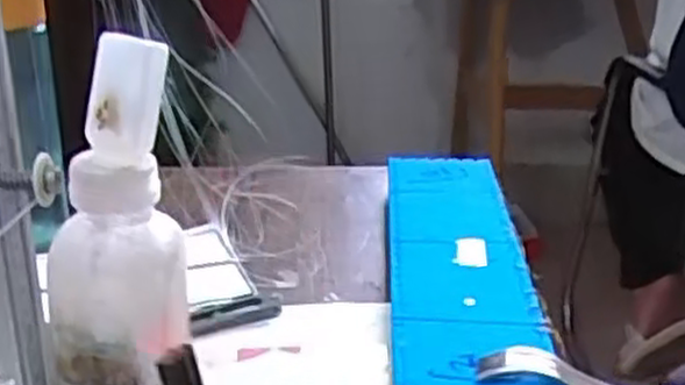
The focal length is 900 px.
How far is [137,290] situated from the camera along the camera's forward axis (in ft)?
1.36

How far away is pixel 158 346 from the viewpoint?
428 millimetres

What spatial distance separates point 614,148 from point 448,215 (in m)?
1.02

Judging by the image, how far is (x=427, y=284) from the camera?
0.51m

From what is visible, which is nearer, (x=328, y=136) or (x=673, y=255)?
(x=673, y=255)

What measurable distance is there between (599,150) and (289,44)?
674mm

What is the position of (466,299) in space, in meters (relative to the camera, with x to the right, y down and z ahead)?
(0.068, 0.058, 0.490)

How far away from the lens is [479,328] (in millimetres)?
463

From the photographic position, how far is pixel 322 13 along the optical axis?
1822 mm

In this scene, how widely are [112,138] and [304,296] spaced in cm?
18.8

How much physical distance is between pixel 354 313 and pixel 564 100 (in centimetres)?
145.6

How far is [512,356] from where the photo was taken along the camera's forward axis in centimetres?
41.9

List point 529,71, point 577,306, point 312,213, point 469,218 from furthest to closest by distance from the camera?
point 529,71, point 577,306, point 312,213, point 469,218

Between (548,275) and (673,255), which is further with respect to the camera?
(548,275)

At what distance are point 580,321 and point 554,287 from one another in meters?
0.30

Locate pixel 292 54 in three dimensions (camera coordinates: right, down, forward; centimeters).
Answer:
(-10.5, -29.1, 188.5)

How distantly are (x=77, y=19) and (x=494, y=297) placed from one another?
1.032 ft

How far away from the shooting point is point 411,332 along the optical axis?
462mm

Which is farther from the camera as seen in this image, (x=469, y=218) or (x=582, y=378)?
(x=469, y=218)

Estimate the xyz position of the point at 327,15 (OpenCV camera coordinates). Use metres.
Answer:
(-0.031, -0.362, 1.831)

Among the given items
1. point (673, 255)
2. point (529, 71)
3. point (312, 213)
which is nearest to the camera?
point (312, 213)

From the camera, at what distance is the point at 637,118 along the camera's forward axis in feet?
4.59

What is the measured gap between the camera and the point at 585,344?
1765mm
